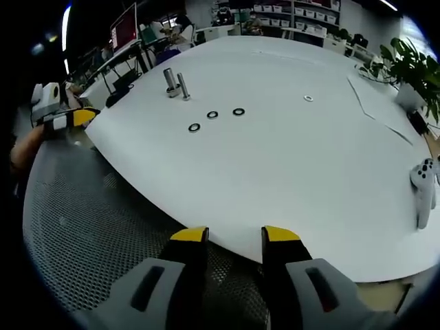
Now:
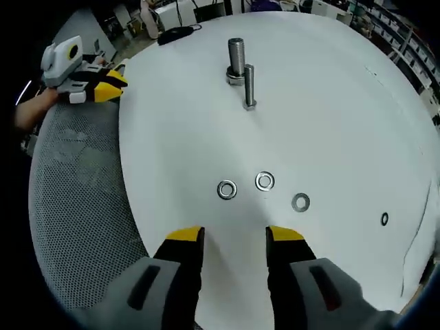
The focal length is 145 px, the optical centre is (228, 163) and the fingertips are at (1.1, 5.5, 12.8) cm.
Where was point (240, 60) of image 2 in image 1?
[172, 79]
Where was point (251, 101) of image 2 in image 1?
[186, 94]
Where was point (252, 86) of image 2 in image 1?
[184, 85]
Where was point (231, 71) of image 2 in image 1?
[169, 89]
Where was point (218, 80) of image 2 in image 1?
[161, 98]
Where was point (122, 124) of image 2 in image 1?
[104, 151]
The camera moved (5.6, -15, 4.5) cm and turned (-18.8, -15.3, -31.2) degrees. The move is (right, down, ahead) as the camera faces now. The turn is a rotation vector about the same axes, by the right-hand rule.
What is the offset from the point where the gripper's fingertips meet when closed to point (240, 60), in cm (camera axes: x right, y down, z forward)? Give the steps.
Match in image 1: (172, 79)
Lens distortion: too large to triangulate
Depth by eye ≈ 14.9 cm
Right of the camera ≈ 1.4 cm
Down from the camera ≈ -13.1 cm
From the fingertips = (right, down, depth) - fingertips = (1.4, -13.1, 14.9) - (1.1, 5.5, 12.8) = (0.3, -18.6, 2.1) cm
Between the fingers? no
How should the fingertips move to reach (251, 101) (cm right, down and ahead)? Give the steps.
Match in image 1: (186, 94)
Lens distortion: too large to triangulate
Depth by eye ≈ 15.8 cm
Right of the camera ≈ 2.6 cm
Down from the camera ≈ -7.3 cm
From the fingertips = (right, down, depth) - fingertips = (2.6, -7.3, 15.8) - (1.1, 5.5, 12.8) = (1.5, -12.8, 3.0) cm
Between the fingers? no
